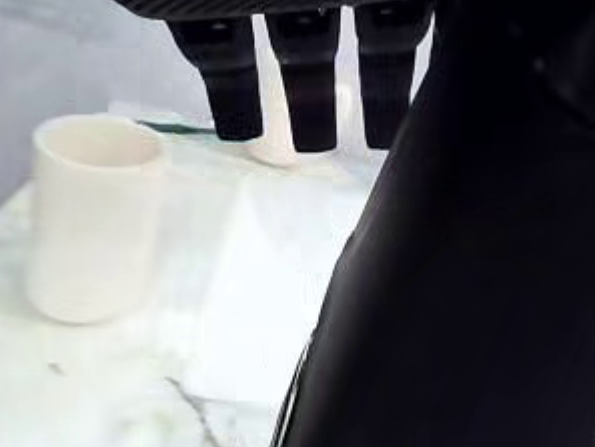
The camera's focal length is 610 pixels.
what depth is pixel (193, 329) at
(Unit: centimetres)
43.1 cm
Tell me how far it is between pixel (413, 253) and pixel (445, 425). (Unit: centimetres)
2.0 cm
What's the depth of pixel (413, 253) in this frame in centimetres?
6.1 cm
